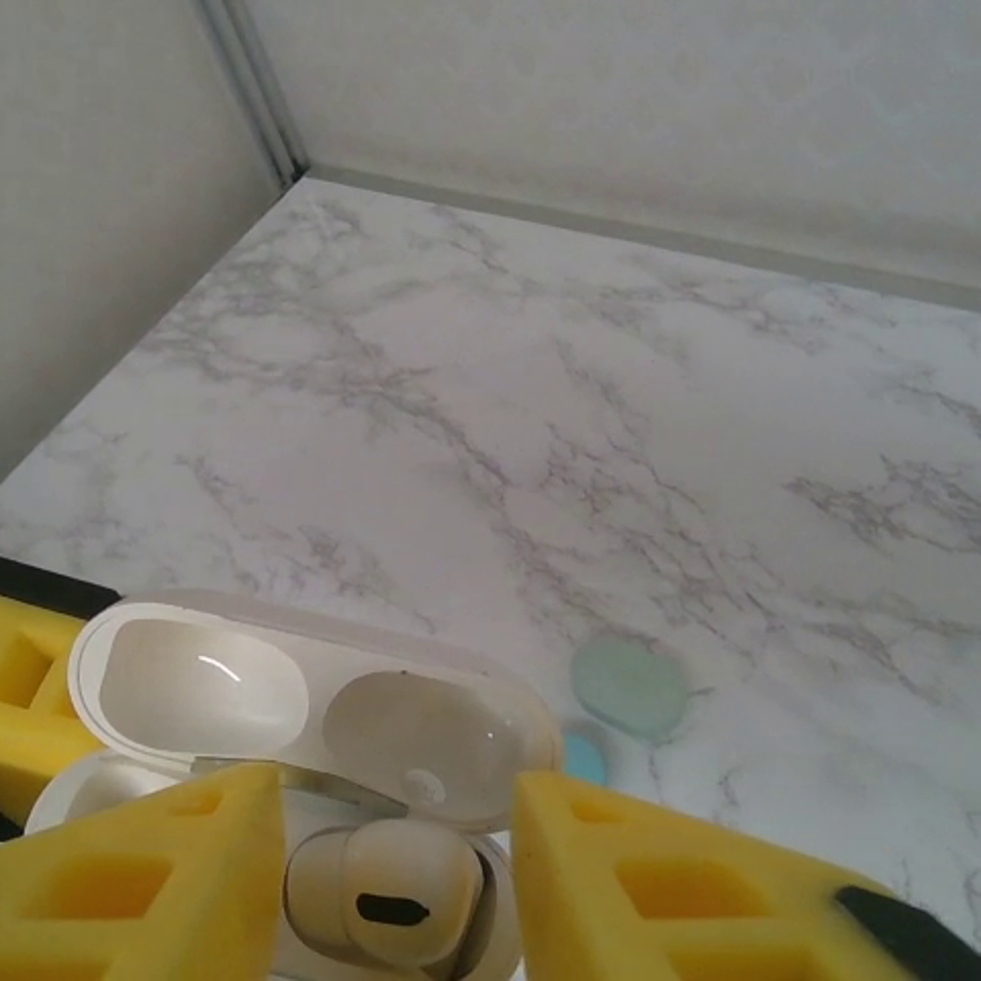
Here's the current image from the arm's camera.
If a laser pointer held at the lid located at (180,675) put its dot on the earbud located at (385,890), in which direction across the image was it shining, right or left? right
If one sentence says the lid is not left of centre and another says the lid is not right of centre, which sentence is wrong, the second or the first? the first
